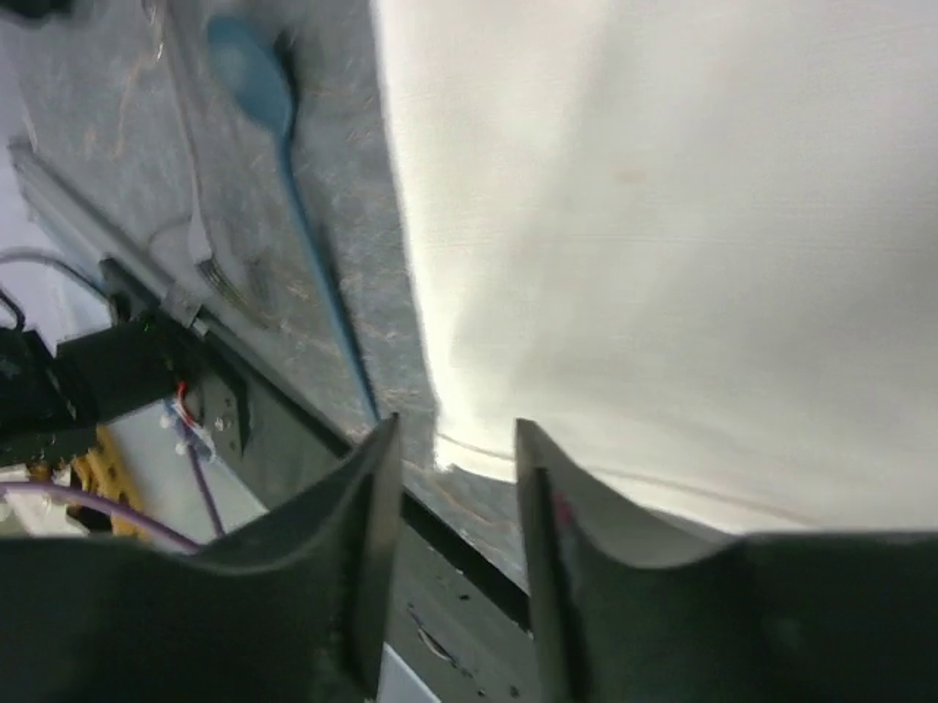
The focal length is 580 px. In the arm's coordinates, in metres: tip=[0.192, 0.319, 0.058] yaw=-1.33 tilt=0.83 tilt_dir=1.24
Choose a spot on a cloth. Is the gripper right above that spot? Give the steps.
Cloth: at (669, 204)
Going straight down, the gripper lands at: (562, 369)
Offset right in the image ≈ 0.028 m
Offset up in the image ≈ 0.055 m
Image right, in the arm's axes = (cos(yaw), sin(yaw)) = (cos(-1.33), sin(-1.33)) = (0.238, -0.971)
Image up, in the arm's axes = (-sin(yaw), cos(yaw)) = (0.971, 0.238)
Move = offset right * image right + offset up * image up = 0.028 * (0.238, -0.971) + 0.055 * (0.971, 0.238) = (0.060, -0.014) m
New position = tip + move = (0.192, 0.319) + (0.060, -0.014) = (0.252, 0.305) m
Length of the move = sqrt(0.060^2 + (-0.014)^2) = 0.062 m
Lined up (within 0.02 m)? 0.062 >= 0.02, so no
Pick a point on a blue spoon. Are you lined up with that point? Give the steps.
Blue spoon: at (245, 62)
Going straight down, the gripper lands at: (562, 369)
Offset right in the image ≈ -0.136 m
Offset up in the image ≈ 0.089 m
Image right, in the arm's axes = (cos(yaw), sin(yaw)) = (cos(-1.33), sin(-1.33)) = (0.238, -0.971)
Image up, in the arm's axes = (-sin(yaw), cos(yaw)) = (0.971, 0.238)
Move = offset right * image right + offset up * image up = -0.136 * (0.238, -0.971) + 0.089 * (0.971, 0.238) = (0.054, 0.153) m
New position = tip + move = (0.192, 0.319) + (0.054, 0.153) = (0.246, 0.472) m
Length of the move = sqrt(0.054^2 + 0.153^2) = 0.162 m
Lined up (within 0.02 m)? 0.162 >= 0.02, so no
